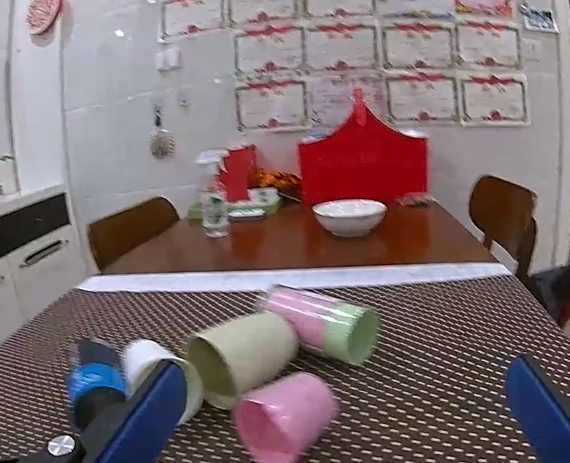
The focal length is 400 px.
(1) What's the distance to the spot at 132,10 from the camera position? Answer in a sentence.
Solution: Measured from the camera, the spot at 132,10 is 1.41 meters away.
(2) Of the two, the spot at 59,78 and the spot at 529,31, which is closest to the camera? Answer in a sentence.
Solution: Between the spot at 59,78 and the spot at 529,31, the one more in the foreground is the spot at 529,31.
(3) how far away is the spot at 65,113 from the camera in this shot
Answer in a sentence.
Solution: The spot at 65,113 appears at a camera distance of 1.57 meters.
(4) How far away from the viewer does the spot at 554,304 sit? Answer in a sentence.
Solution: From the lens, the spot at 554,304 is about 0.63 meters away.
(5) I'm wondering how far the spot at 241,24 is from the spot at 132,10. Answer in a sentence.
Solution: Taking depth into account, the spot at 132,10 and the spot at 241,24 are 0.51 meters apart.
(6) Say how far the spot at 59,78 is from the spot at 554,304. Answer in a sentence.
Solution: distance from the spot at 59,78 to the spot at 554,304 is roughly 1.98 meters
(7) I'd like the distance from the camera to the spot at 133,127. Answer in a sentence.
Solution: Looking through the camera, the spot at 133,127 is about 1.54 meters away.
